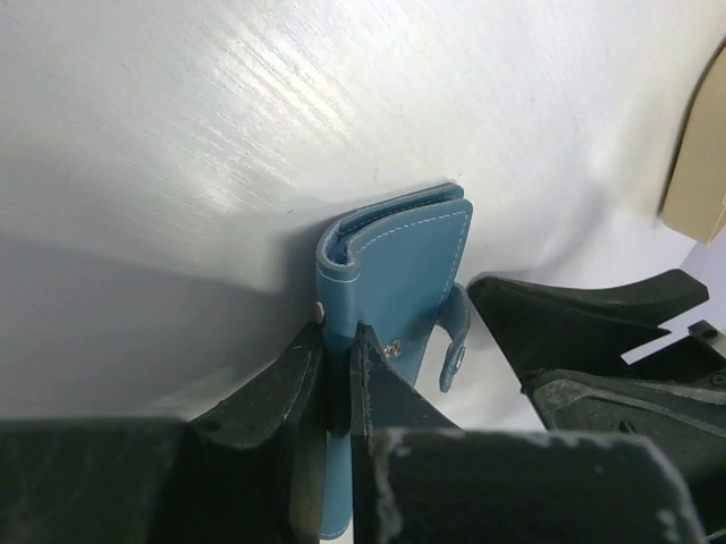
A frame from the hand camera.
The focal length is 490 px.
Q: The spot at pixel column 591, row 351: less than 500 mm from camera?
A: yes
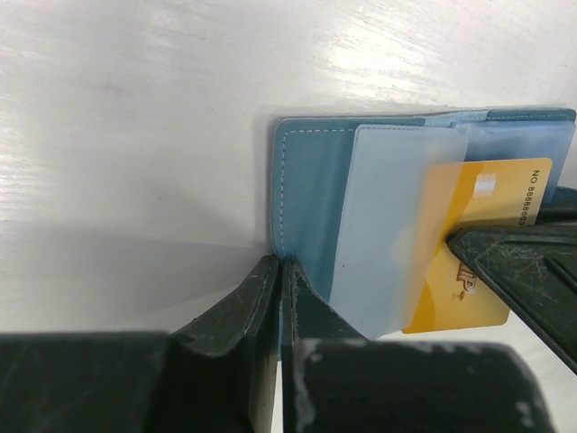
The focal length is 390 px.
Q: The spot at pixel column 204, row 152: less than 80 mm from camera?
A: no
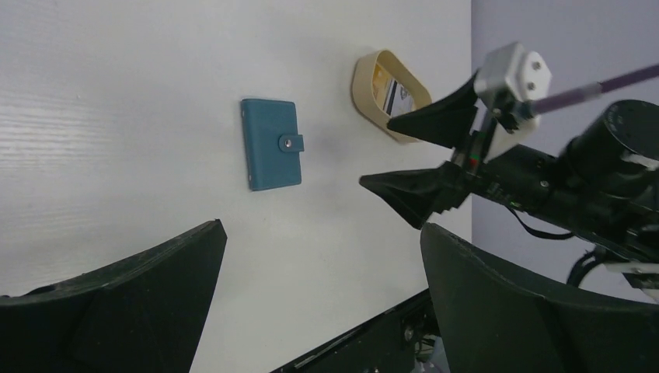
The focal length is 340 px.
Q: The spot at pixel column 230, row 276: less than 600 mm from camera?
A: yes
